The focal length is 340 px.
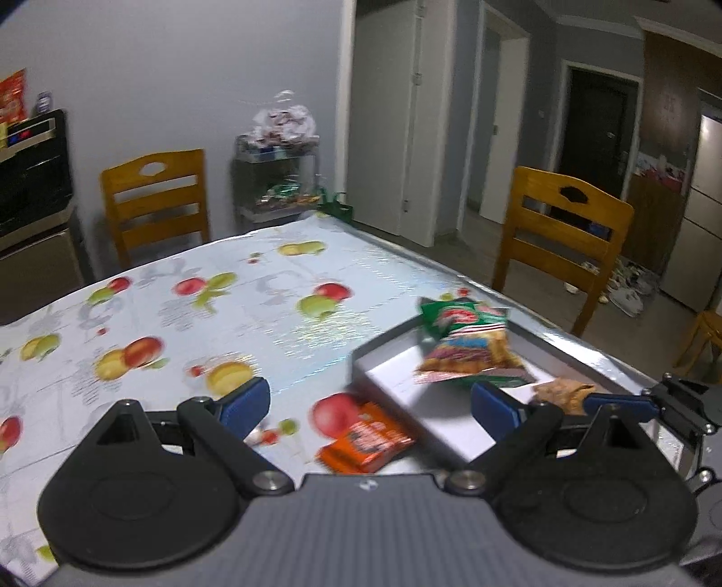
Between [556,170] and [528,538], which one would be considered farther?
[556,170]

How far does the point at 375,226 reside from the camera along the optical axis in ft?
9.202

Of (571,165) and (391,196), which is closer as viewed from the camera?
(391,196)

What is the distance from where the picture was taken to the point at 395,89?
6.999 feet

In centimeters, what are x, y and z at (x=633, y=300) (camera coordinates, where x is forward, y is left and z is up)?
(186.7, -193.3, -0.9)

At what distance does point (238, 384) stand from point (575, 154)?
4.090 metres

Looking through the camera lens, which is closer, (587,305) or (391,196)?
(587,305)

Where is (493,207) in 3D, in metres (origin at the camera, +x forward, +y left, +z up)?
(3.196, -1.302, 0.945)

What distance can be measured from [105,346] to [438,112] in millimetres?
2326

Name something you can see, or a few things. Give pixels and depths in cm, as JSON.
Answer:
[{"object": "tray", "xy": [420, 398], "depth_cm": 32.1}, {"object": "bags", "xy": [469, 352], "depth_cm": 29.0}, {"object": "orange packet", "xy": [366, 440], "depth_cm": 25.8}, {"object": "fruit-print tablecloth", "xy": [181, 316], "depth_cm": 41.6}]

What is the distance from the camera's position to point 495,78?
8.390 ft

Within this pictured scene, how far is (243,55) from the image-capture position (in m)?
1.082

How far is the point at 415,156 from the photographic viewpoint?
231.0 centimetres

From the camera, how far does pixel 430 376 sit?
288 millimetres

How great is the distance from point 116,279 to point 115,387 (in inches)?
11.40

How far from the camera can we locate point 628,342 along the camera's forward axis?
157.7 centimetres

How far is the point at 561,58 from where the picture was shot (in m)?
2.526

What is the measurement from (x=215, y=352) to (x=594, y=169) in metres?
4.044
